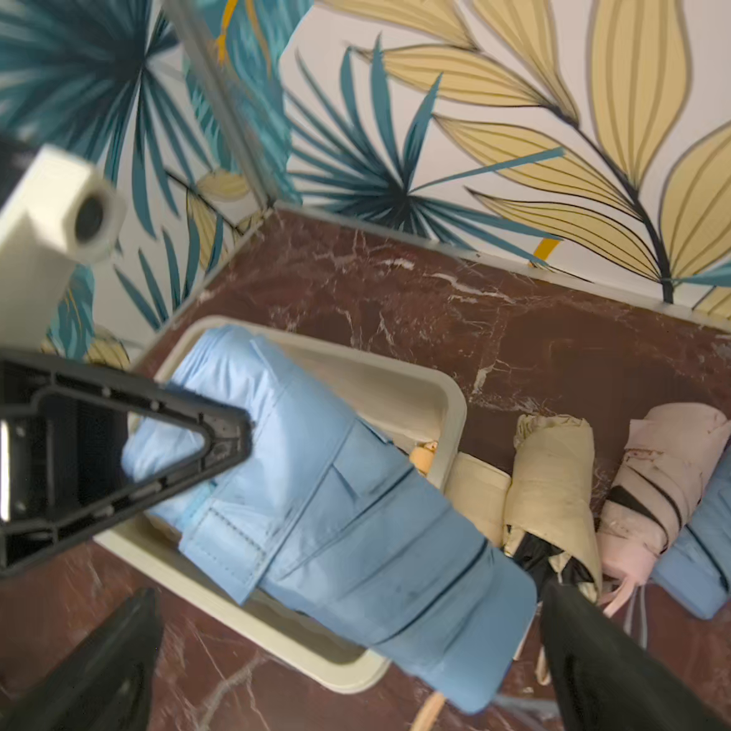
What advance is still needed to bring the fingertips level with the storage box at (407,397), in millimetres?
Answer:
260 millimetres
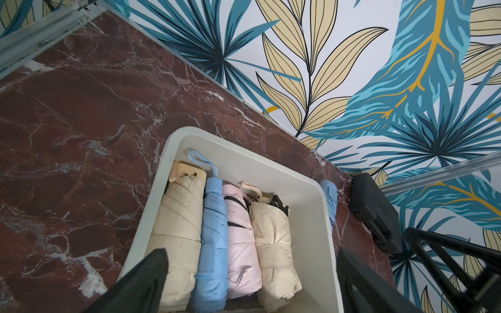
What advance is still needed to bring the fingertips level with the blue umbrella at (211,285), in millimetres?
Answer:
58 millimetres
